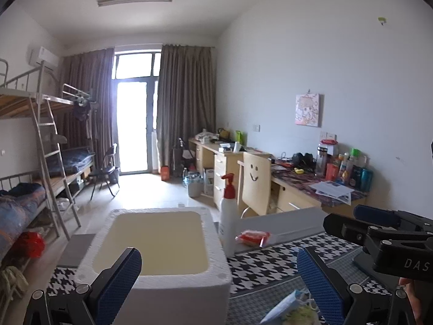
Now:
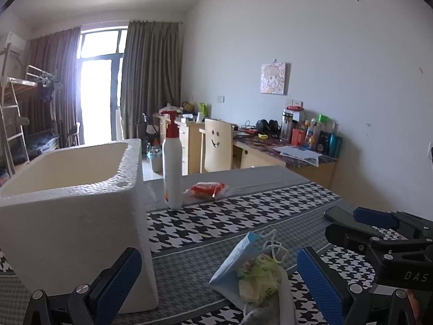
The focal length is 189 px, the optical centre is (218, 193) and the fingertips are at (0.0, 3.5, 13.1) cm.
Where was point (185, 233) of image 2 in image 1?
[239, 280]
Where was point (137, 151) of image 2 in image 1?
[213, 229]
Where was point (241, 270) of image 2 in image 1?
[284, 314]
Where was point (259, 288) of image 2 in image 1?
out of view
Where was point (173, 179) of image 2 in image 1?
[229, 234]
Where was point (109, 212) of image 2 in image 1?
[212, 295]
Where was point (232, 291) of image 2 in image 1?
out of view
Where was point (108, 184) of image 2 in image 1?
[211, 275]
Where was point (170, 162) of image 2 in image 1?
[227, 220]
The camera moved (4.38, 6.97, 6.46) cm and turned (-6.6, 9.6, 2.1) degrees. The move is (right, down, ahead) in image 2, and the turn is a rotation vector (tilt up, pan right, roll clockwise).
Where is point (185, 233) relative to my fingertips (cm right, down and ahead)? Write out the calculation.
Same point in image 1: (239, 280)
Lens distortion: too large to triangulate
Estimated depth ≈ 32.5 cm
Right of the camera ≈ -5.8 cm
Down from the camera ≈ 7.1 cm
From the fingertips = (right, down, depth) − fingertips = (-5.8, 7.1, 32.5) − (0.0, 3.5, 13.1) = (-5.8, 3.6, 19.4) cm
Between the fingers? no
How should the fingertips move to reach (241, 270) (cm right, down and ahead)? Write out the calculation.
Same point in image 1: (284, 314)
Lens distortion: too large to triangulate
Estimated depth ≈ 23.2 cm
Right of the camera ≈ 3.0 cm
Down from the camera ≈ 10.1 cm
From the fingertips = (right, down, depth) − fingertips = (3.0, 10.1, 23.2) − (0.0, 3.5, 13.1) = (3.0, 6.6, 10.1) cm
Between the fingers? no
